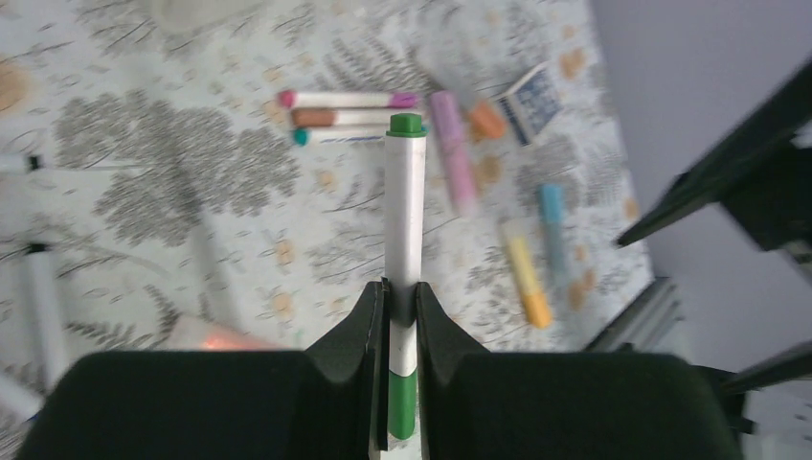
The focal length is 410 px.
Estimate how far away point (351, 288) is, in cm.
30.8
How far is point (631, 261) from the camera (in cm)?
61.6
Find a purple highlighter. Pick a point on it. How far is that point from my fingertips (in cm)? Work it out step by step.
Where the fingertips would meet: at (401, 286), depth ≈ 14.9 cm
Purple highlighter: at (446, 115), depth ≈ 37.3 cm
Ahead = object depth - fingertip depth = 37.3 - 14.9 = 22.4 cm
Right of the fingertips ≈ 3.7 cm
Down from the fingertips ≈ -12.6 cm
Distance = √(ahead² + right² + down²) = √(22.4² + 3.7² + (-12.6)²) = 26.0 cm
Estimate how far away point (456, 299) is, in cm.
37.6
